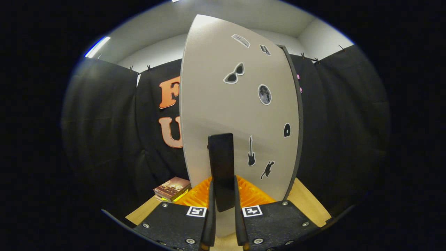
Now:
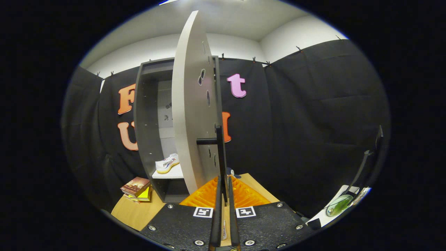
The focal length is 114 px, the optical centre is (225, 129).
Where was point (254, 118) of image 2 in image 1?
[312, 118]
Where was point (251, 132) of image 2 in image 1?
[308, 134]
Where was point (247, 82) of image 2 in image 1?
[301, 78]
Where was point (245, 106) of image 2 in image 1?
[303, 105]
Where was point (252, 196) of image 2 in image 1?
on the gripper
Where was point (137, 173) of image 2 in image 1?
[177, 172]
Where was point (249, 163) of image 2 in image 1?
[301, 168]
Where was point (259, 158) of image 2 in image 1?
[311, 162]
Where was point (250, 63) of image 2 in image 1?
[300, 59]
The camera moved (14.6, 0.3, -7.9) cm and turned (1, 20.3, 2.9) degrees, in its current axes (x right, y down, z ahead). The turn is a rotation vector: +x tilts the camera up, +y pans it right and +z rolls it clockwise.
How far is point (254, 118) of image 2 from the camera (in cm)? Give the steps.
Match in image 1: (312, 118)
Lens distortion: too large to triangulate
Estimated depth ≈ 106.1 cm
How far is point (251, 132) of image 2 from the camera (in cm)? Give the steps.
Match in image 1: (308, 134)
Lens distortion: too large to triangulate
Estimated depth ≈ 106.0 cm
